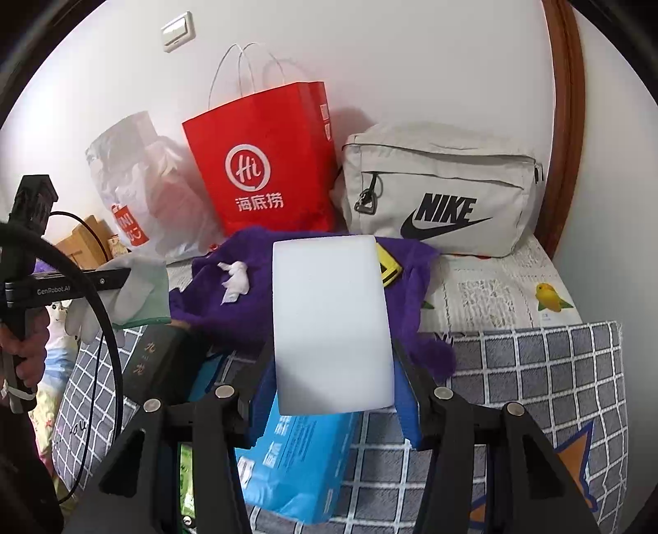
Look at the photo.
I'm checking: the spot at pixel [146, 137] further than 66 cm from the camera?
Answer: no
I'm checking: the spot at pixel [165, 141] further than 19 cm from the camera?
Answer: yes
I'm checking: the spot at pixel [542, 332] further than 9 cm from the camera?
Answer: yes
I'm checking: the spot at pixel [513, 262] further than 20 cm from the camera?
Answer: yes
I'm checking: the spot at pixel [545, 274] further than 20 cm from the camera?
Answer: yes
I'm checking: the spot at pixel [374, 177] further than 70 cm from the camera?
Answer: no
